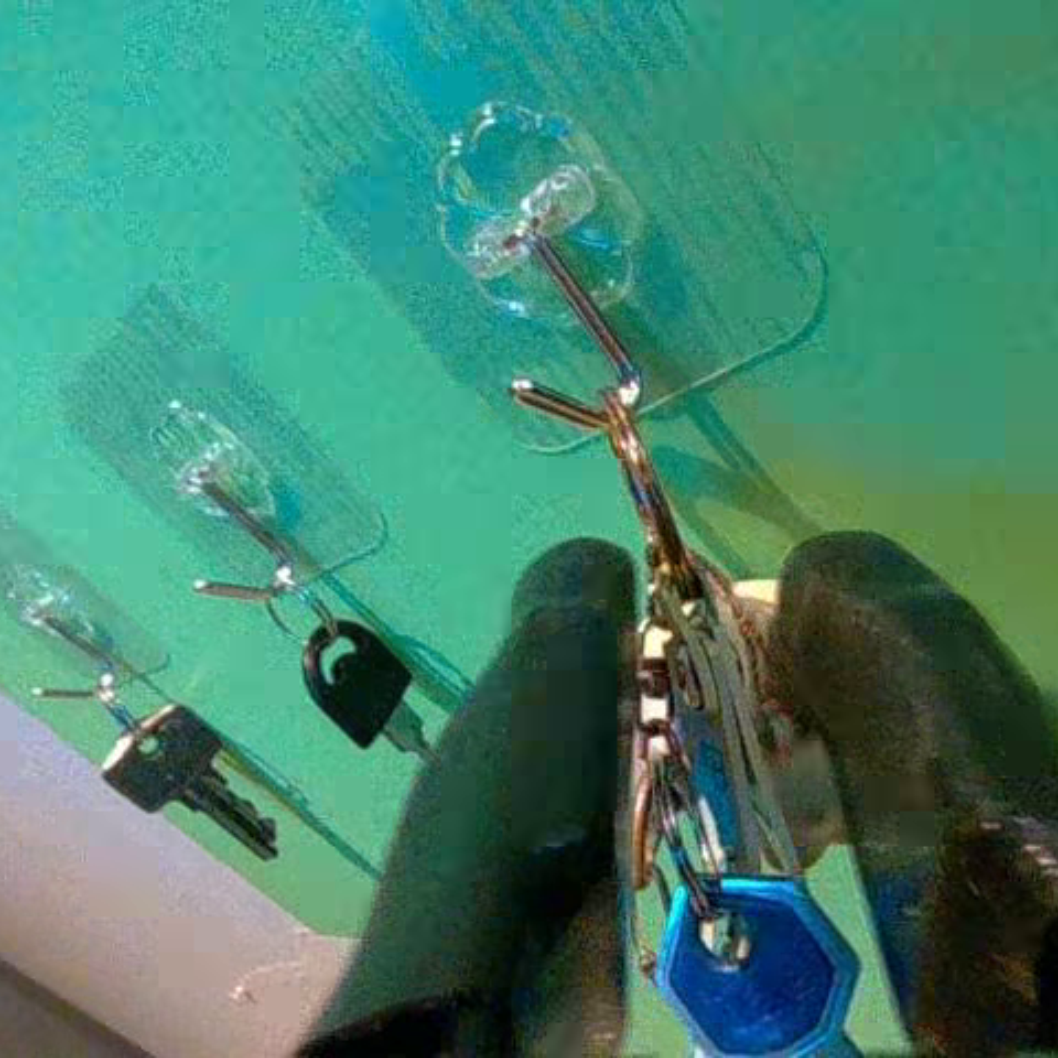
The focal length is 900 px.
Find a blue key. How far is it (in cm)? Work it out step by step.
Pixel: (776, 1001)
Endpoints: (657, 967), (858, 967)
Size in pixels = 858 − 657 = 201 px
True size ≈ 2.2 cm
Depth = focal length × true size / size in pixels = 900 × 2.2 / 201 = 9.9 cm
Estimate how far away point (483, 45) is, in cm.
10.5
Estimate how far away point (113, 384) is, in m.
0.170
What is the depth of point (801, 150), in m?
0.100
